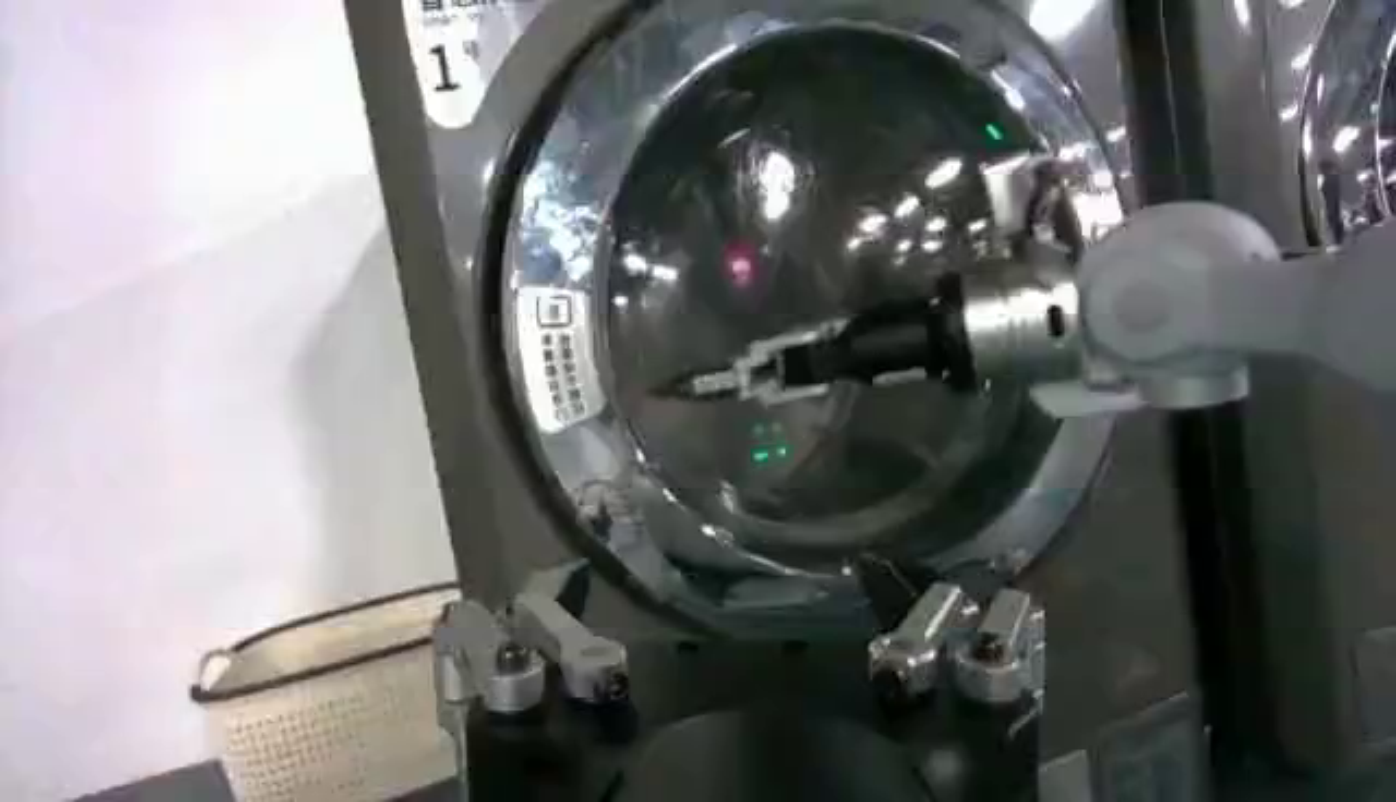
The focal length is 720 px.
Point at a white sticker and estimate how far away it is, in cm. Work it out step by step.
Pixel: (550, 312)
Endpoints: (545, 287), (570, 425)
Apparent size = sqrt((570 - 545)**2 + (425 - 287)**2) = 140 px
Physical size ~ 10.5 cm
Depth = focal length * physical size / apparent size = 720 * 10.5 / 140 = 54.0 cm
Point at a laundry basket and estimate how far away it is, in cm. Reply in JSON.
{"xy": [317, 698], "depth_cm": 83.6}
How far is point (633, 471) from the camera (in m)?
0.57
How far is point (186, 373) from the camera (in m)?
1.20
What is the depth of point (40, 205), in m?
1.13
